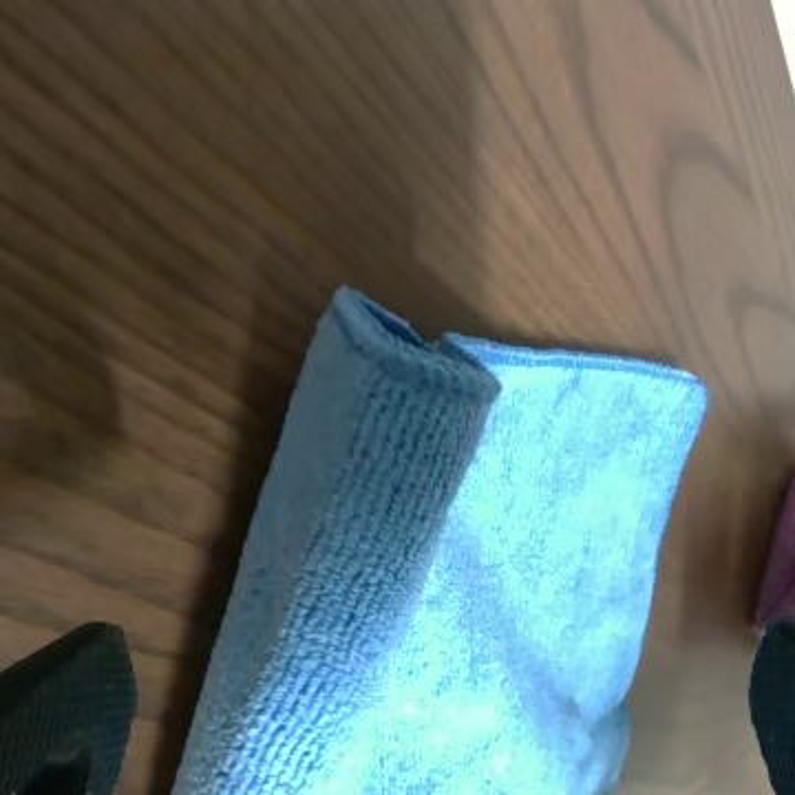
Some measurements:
Q: Would the blue cloth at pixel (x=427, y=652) remain out ahead of the end effector after it moves 2 inches forward?
A: yep
Q: Give the two-axis move, ignoring depth, that centers the gripper on the blue cloth. Use inches.
A: right: 0 inches, down: 3 inches
